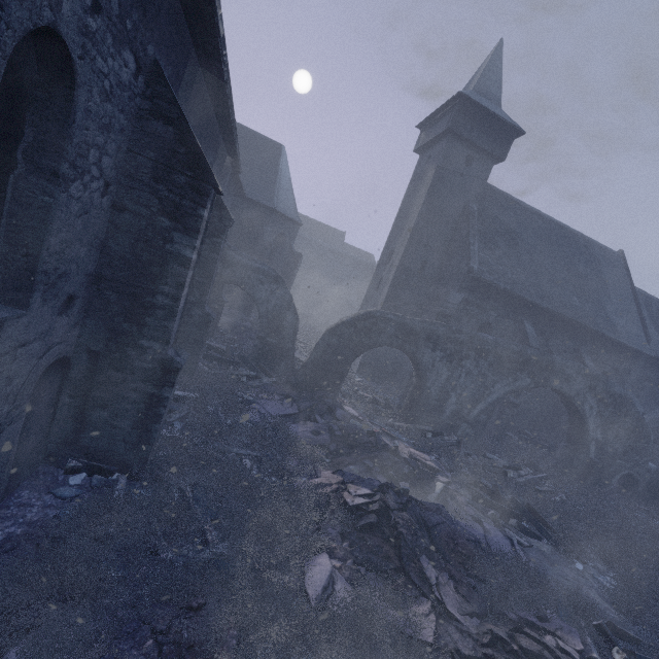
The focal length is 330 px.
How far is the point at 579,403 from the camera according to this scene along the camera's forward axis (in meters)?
13.4

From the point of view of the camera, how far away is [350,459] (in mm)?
8305

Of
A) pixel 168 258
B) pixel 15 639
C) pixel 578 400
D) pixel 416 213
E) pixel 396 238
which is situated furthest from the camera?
pixel 396 238

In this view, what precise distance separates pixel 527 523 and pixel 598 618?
9.23ft

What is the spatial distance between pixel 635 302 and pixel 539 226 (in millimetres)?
8070

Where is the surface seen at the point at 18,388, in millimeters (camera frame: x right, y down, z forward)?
(-3706, 704, 3920)

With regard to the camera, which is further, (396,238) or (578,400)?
(396,238)

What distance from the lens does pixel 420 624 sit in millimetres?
4461

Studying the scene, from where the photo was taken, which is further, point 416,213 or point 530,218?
point 530,218

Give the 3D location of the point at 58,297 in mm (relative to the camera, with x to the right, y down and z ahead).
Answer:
(-3381, -404, 4105)

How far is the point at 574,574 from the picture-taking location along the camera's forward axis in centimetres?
771

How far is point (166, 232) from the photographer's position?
16.0 feet

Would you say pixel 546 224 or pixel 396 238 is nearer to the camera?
pixel 396 238

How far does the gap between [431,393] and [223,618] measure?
10.1 m

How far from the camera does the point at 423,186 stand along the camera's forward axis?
18031 millimetres

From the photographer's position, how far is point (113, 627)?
3.20 meters

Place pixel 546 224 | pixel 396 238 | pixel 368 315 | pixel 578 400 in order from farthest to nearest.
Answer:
pixel 546 224, pixel 396 238, pixel 578 400, pixel 368 315

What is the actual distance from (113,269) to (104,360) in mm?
1433

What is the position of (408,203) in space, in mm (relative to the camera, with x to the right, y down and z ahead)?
(4636, -7423, 19391)

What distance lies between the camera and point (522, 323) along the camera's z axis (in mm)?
17078

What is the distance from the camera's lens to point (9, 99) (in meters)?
2.93

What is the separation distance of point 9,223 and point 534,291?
1980 cm

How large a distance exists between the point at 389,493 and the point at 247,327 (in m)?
12.3
